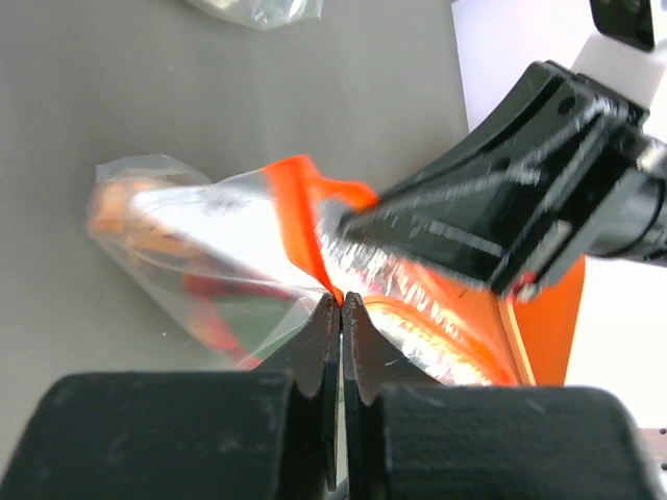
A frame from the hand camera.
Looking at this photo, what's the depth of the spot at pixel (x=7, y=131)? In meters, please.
0.244 meters.
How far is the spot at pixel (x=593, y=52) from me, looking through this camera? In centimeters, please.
18.6 centimeters.
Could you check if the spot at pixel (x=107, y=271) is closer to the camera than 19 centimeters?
No.
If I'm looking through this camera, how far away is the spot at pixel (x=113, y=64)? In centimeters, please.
29.2 centimeters.
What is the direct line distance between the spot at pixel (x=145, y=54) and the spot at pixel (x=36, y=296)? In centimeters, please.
19.3 centimeters.
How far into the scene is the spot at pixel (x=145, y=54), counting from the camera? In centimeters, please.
31.1 centimeters.
